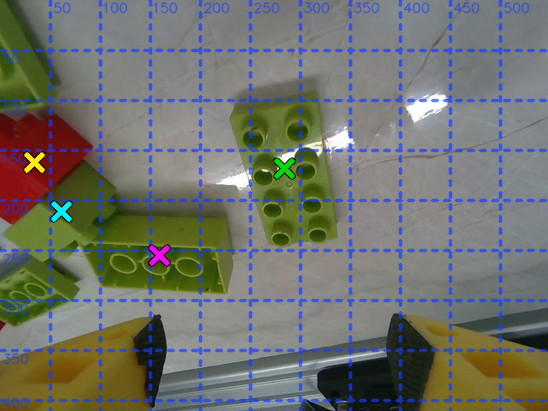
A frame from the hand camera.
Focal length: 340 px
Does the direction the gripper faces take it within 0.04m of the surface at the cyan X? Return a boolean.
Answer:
false
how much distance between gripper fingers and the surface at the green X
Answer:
around 0.063m
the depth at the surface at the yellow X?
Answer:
around 0.120m
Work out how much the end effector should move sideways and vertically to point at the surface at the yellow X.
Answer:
0.087m left; 0.034m up
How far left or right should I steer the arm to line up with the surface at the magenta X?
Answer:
0.052m left
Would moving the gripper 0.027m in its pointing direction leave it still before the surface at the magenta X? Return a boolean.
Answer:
true
